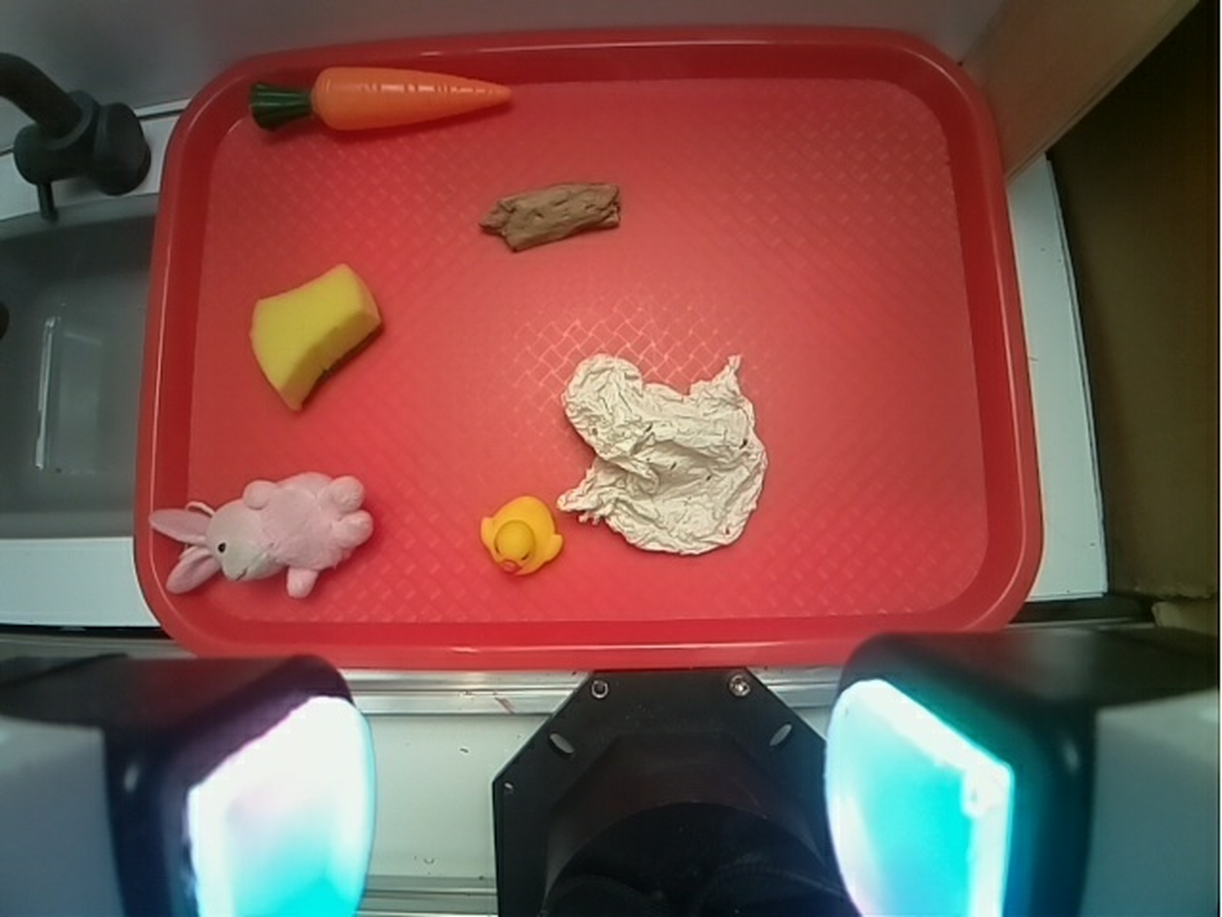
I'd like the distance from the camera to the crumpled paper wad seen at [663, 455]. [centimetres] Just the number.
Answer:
26.5
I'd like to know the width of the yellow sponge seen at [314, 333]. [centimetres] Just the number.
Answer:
3.9
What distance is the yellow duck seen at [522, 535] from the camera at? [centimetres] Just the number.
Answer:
27.0
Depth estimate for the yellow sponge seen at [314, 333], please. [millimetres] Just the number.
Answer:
270
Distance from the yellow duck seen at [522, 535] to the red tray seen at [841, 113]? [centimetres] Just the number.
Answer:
25.8
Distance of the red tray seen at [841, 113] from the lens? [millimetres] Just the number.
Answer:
301
